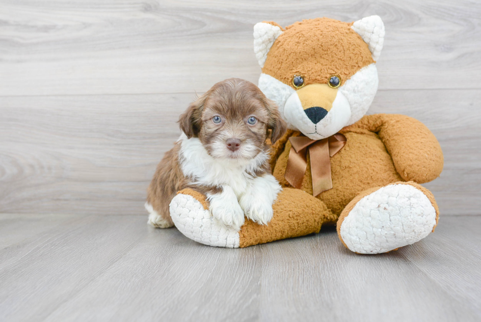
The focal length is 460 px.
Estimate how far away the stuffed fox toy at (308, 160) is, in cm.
57.0
